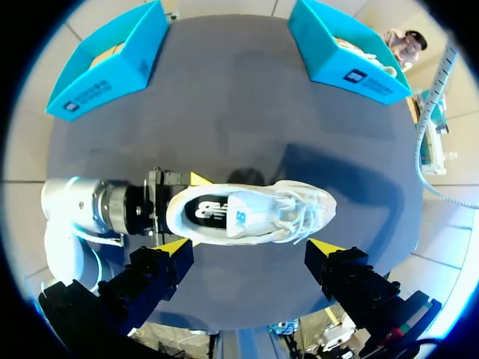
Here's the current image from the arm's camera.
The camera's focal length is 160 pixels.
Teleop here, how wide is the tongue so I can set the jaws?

0.066 m

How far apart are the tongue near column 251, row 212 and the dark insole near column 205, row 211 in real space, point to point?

0.087 m

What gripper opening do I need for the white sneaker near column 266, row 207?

0.079 m

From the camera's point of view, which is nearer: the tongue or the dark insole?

the tongue

